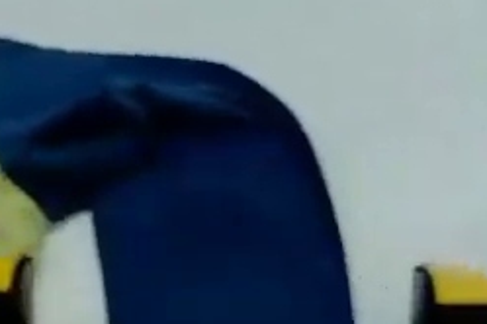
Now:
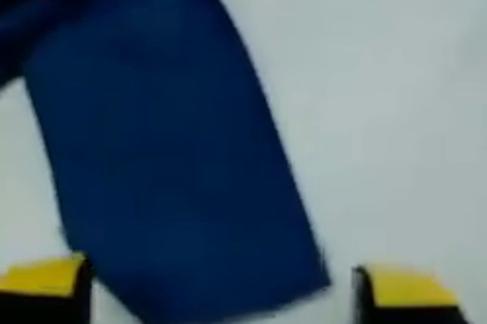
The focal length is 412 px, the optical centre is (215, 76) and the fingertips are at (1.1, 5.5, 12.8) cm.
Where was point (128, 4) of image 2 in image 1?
[215, 158]
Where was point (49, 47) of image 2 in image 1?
[123, 192]
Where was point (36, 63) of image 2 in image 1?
[106, 207]
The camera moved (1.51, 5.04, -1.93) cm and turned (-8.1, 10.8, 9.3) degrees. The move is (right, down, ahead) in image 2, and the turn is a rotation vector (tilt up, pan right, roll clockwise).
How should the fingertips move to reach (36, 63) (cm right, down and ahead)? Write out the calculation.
Match in image 1: (106, 207)
Lens distortion: too large to triangulate
Estimated depth ≈ 19.1 cm
Right of the camera ≈ -8.9 cm
Down from the camera ≈ -0.7 cm
Offset = (right, down, depth) − fingertips = (-8.9, -0.7, 19.1) − (1.1, 5.5, 12.8) = (-10.0, -6.2, 6.3) cm
Is that point where the fingertips would close? no
